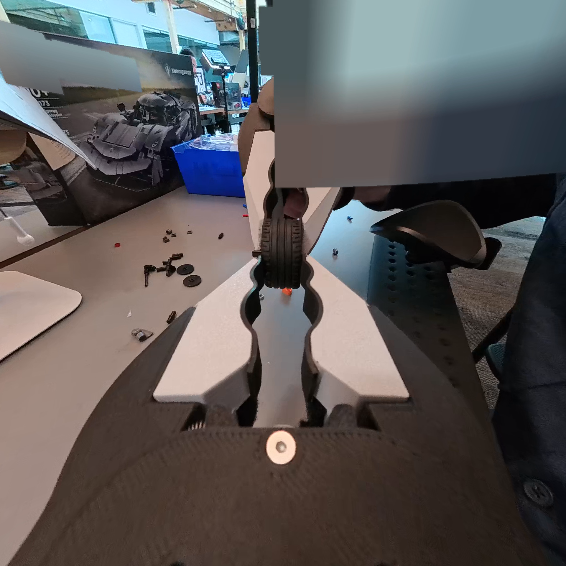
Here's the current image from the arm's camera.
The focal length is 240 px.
<question>In this image, which is closer: the point at (x=21, y=434) or the point at (x=93, y=248)?</question>
<answer>the point at (x=21, y=434)</answer>
<question>In this image, which is closer: the point at (x=224, y=101) or the point at (x=268, y=196)?</question>
<answer>the point at (x=268, y=196)</answer>
<question>In this image, which is closer: the point at (x=310, y=317) or the point at (x=141, y=377)?</question>
<answer>the point at (x=141, y=377)</answer>
